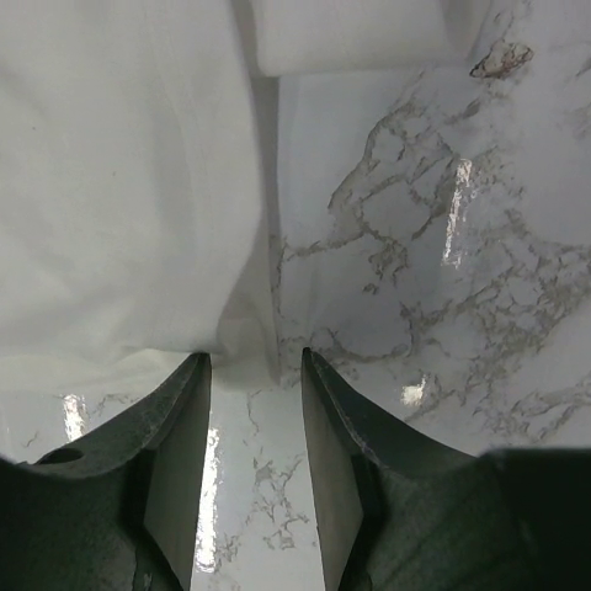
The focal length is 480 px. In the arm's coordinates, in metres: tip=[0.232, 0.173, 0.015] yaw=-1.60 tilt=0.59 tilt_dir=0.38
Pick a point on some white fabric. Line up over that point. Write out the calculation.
White fabric: at (68, 218)
Going straight down, the gripper lands at: (260, 354)
Error right in the picture ~ -0.062 m
Error up in the picture ~ 0.042 m
Picture right, in the arm's axes = (cos(yaw), sin(yaw)) = (cos(-1.60), sin(-1.60)) = (-0.029, -1.000)
Picture up, in the arm's axes = (-sin(yaw), cos(yaw)) = (1.000, -0.029)
Move = error right * picture right + error up * picture up = -0.062 * (-0.029, -1.000) + 0.042 * (1.000, -0.029) = (0.044, 0.061) m
Target = tip + move = (0.232, 0.173) + (0.044, 0.061) = (0.276, 0.234) m
Length of the move = sqrt(0.044**2 + 0.061**2) = 0.075 m
Lined up before the move (within 0.02 m)? 0.075 >= 0.02, so no
